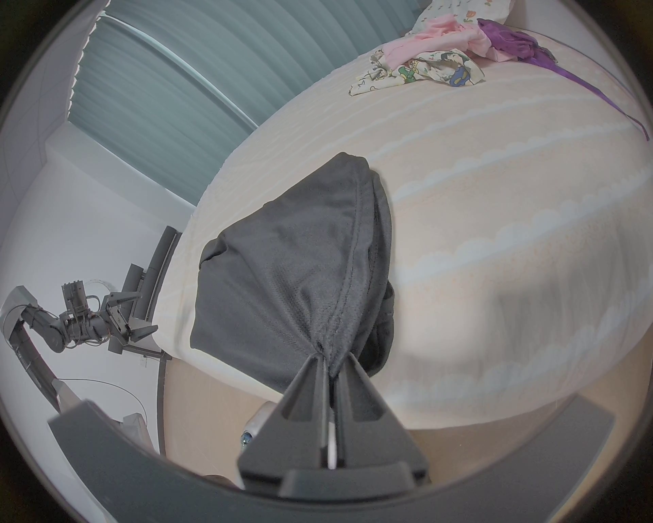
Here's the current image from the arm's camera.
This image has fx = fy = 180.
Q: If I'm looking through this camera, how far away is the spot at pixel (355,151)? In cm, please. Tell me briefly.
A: From the viewpoint of this photo, the spot at pixel (355,151) is 21.0 centimeters away.
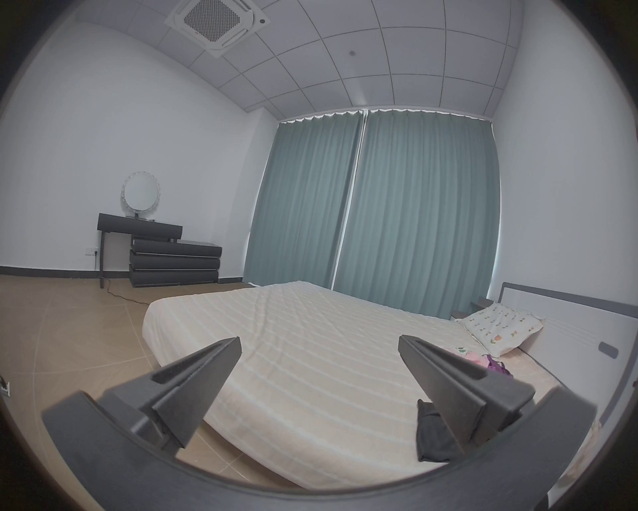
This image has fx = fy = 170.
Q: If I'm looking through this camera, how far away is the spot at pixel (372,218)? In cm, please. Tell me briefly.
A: From the viewpoint of this photo, the spot at pixel (372,218) is 194.0 centimeters away.
